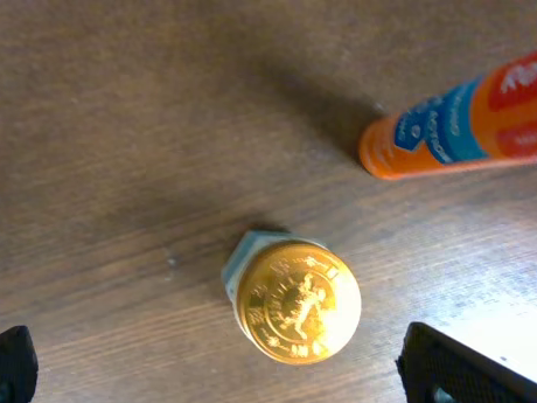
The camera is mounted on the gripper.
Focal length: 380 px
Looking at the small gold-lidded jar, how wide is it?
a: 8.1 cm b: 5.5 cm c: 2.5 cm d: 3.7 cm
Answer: d
